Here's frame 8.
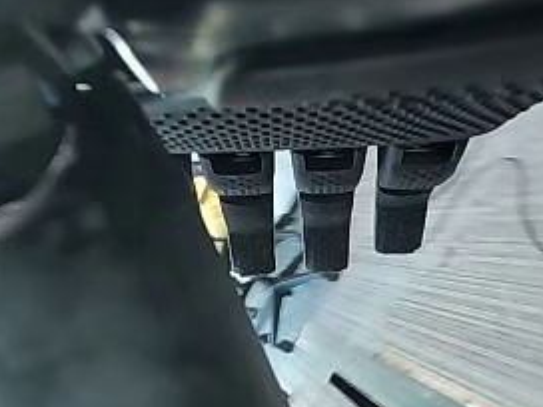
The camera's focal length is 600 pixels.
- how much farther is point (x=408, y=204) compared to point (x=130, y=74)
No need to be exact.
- 11 centimeters.
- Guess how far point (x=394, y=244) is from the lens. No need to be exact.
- 19 centimeters.
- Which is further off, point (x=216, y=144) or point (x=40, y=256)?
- Point (x=216, y=144).
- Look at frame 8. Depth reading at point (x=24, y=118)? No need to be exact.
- 6 centimeters.
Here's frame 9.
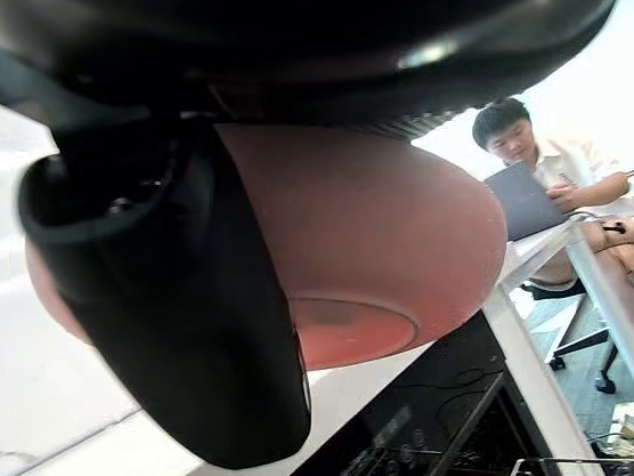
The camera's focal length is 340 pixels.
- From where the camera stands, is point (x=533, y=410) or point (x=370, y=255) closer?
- Point (x=370, y=255).
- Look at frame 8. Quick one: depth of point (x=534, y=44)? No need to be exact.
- 6 centimeters.
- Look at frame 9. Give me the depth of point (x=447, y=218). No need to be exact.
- 8 centimeters.
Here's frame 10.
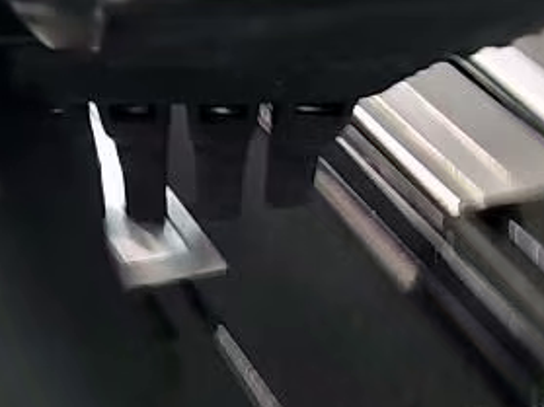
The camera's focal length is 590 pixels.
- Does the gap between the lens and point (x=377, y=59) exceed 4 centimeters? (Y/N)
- Y.
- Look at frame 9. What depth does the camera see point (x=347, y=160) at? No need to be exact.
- 7 centimeters.
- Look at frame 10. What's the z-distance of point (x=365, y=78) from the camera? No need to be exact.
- 7 centimeters.
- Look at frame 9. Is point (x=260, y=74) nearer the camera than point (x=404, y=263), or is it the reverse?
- Point (x=260, y=74).
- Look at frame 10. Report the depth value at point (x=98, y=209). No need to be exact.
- 6 centimeters.
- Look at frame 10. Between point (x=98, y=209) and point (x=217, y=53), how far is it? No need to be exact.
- 2 centimeters.
